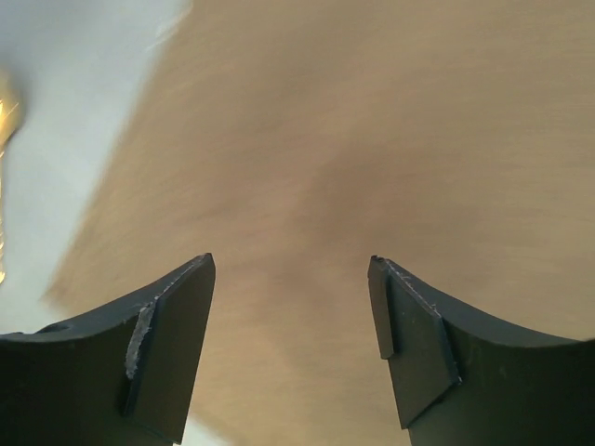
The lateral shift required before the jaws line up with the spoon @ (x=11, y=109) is 254 mm left.
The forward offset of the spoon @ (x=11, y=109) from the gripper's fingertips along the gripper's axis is 201 mm.
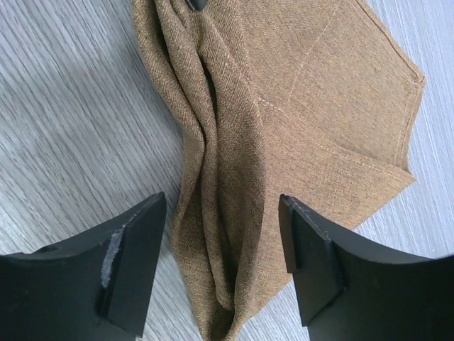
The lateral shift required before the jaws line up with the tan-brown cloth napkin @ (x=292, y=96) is 52 mm right.
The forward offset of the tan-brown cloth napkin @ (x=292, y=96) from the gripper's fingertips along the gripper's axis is 100 mm.
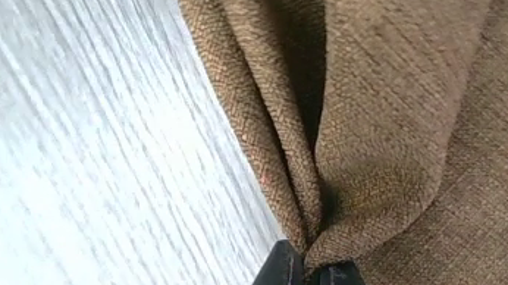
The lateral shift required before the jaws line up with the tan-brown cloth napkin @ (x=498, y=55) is 43 mm right.
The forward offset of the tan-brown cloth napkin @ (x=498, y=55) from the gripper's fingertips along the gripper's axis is 29 mm.
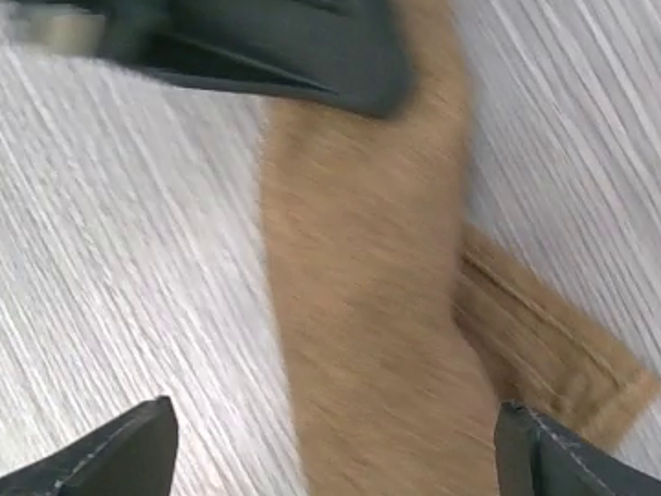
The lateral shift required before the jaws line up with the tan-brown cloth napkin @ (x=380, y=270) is 10 mm right.
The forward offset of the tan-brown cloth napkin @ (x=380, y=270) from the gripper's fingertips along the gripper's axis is 49 mm.
